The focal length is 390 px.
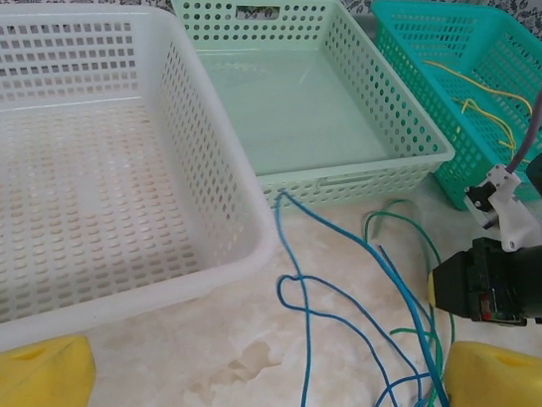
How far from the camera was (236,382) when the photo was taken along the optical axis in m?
0.319

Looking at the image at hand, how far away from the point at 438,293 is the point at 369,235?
0.099 meters

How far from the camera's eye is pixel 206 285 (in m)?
0.256

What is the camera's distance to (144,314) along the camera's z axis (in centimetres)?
33.8

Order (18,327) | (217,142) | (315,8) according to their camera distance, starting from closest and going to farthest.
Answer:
(18,327) < (217,142) < (315,8)

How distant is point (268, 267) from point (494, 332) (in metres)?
0.243

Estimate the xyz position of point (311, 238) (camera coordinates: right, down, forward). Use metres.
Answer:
(0.044, 0.038, 0.424)

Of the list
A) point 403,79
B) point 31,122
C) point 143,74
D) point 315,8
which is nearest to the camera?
point 31,122

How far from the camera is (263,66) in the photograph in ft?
1.947

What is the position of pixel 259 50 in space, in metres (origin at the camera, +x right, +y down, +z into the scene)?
(-0.019, -0.236, 0.611)

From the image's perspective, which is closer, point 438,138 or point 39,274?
point 39,274

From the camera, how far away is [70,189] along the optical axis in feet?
1.294

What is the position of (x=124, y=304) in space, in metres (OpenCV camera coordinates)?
(-0.090, 0.062, 0.238)

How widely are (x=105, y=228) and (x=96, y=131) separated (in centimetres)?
13.3

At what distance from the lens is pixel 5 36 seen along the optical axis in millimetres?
394

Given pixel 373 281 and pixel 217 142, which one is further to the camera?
pixel 373 281

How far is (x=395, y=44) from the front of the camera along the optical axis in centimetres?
52.0

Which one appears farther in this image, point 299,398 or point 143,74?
point 143,74

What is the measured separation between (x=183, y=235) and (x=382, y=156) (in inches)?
11.20

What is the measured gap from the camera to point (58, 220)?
371 mm

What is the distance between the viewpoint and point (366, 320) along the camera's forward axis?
0.377 meters

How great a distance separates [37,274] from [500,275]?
1.279 feet

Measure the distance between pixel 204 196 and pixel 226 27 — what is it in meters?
0.312
